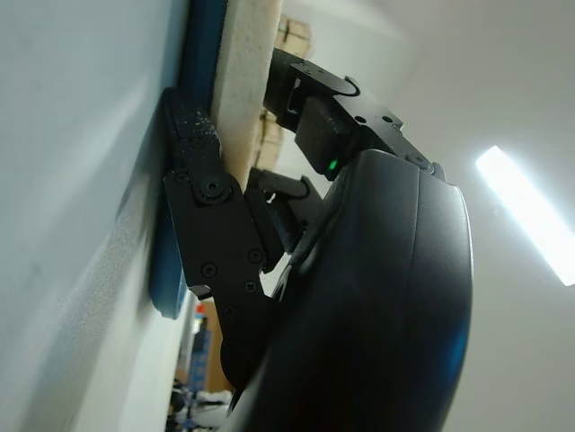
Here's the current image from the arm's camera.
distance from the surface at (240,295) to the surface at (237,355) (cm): 1.4
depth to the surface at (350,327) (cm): 5.1
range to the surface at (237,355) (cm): 6.7
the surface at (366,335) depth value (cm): 5.1
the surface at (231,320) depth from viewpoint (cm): 6.9
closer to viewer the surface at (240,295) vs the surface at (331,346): surface at (331,346)
